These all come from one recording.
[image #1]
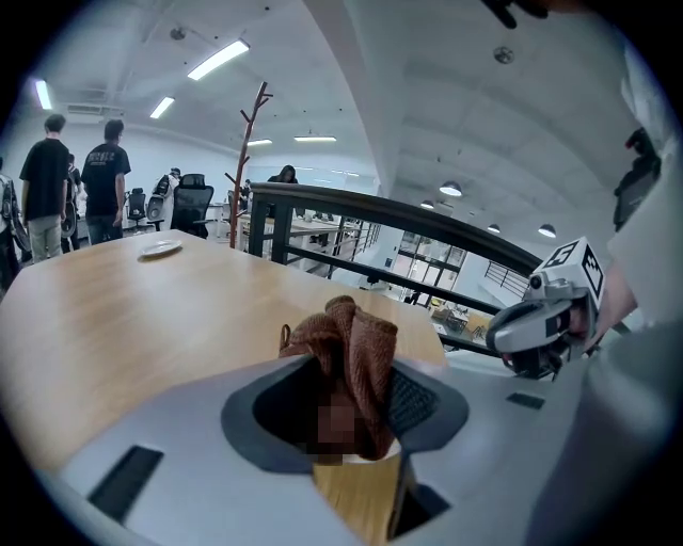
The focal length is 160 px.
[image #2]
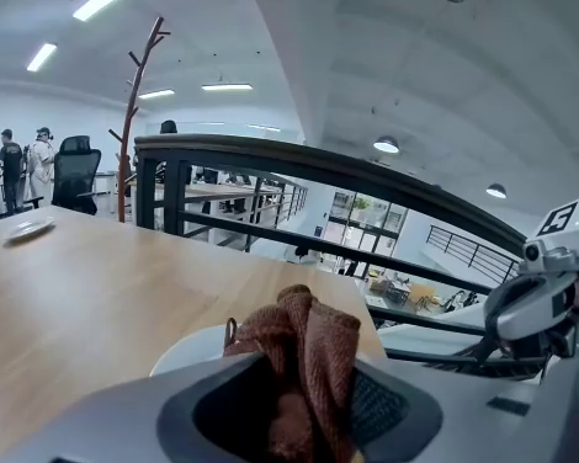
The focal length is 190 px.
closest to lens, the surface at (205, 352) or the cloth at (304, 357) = the cloth at (304, 357)
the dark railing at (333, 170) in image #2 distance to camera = 0.4 metres
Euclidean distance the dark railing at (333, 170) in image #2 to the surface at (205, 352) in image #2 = 0.4 metres
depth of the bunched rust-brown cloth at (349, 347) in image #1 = 0.1 metres
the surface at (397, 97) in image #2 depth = 2.7 metres
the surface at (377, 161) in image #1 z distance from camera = 2.3 metres
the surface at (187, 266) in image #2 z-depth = 0.3 metres
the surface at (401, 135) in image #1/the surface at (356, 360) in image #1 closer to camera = the surface at (356, 360) in image #1
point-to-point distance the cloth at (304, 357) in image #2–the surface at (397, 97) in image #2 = 4.0 metres
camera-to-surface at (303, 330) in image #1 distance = 0.1 metres
